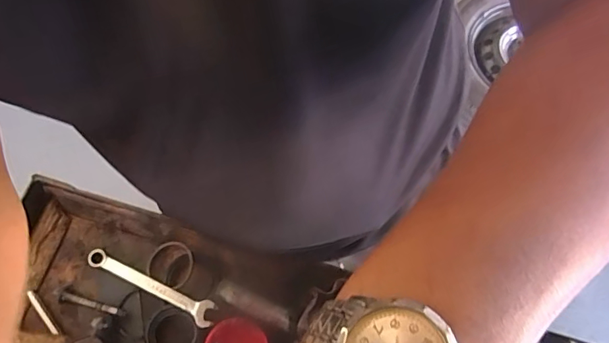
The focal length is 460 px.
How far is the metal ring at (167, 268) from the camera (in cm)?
55.5
